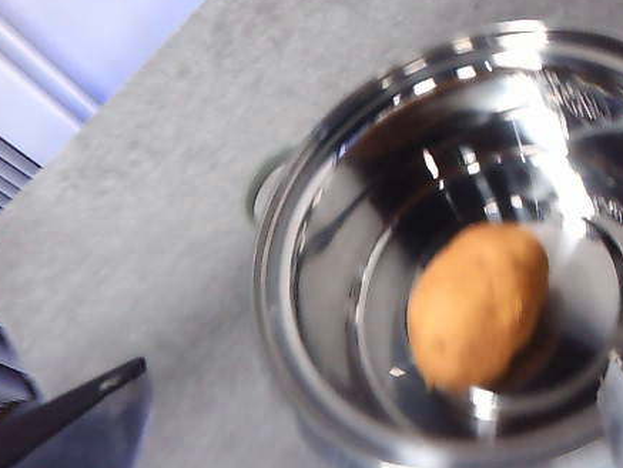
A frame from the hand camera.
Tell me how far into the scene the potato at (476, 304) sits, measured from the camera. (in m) About 0.310 metres
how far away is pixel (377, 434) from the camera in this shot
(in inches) About 10.9 inches
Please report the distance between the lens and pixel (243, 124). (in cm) About 62.9 centimetres
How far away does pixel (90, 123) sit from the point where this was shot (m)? About 0.748 metres
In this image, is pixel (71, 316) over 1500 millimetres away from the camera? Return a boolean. False
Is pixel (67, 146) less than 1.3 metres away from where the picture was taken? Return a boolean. True
